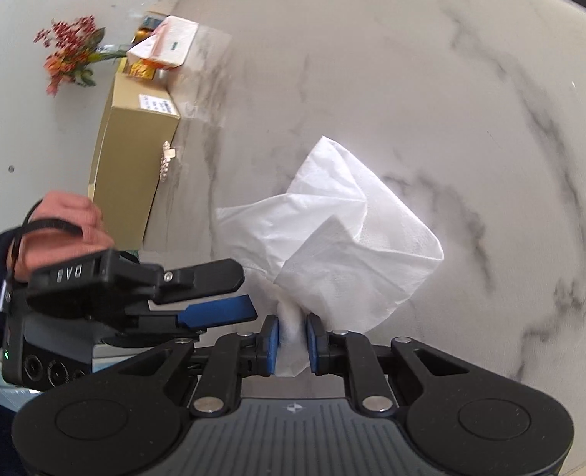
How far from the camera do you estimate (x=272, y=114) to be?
9.68 inches

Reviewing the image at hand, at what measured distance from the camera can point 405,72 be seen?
0.491 ft

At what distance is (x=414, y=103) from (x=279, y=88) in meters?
0.140

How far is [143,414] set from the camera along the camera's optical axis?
0.047 m

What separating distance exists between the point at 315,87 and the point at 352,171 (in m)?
0.101

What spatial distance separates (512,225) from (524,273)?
0.024 metres

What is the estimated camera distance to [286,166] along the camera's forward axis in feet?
0.752

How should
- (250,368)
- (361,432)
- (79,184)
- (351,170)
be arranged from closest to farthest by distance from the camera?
(361,432)
(250,368)
(351,170)
(79,184)

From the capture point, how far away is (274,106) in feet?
0.805

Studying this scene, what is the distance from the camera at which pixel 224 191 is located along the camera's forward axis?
0.982 ft

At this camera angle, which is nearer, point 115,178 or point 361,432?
point 361,432

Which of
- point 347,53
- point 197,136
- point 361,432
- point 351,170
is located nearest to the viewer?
point 361,432

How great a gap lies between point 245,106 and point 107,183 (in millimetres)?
276

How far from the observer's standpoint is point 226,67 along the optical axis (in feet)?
1.066

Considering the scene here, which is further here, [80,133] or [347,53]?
[80,133]

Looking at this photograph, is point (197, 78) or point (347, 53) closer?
point (347, 53)

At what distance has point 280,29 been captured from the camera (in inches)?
9.76

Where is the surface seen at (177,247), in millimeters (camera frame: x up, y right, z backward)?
(-13, -167, -394)

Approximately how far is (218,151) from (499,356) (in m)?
0.324

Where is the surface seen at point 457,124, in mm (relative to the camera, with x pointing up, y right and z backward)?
(62, 88, -128)

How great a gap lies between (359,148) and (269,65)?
0.158 meters

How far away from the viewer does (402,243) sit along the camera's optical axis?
0.135m

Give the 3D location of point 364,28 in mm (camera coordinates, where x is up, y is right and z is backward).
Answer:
(161, 54, -171)
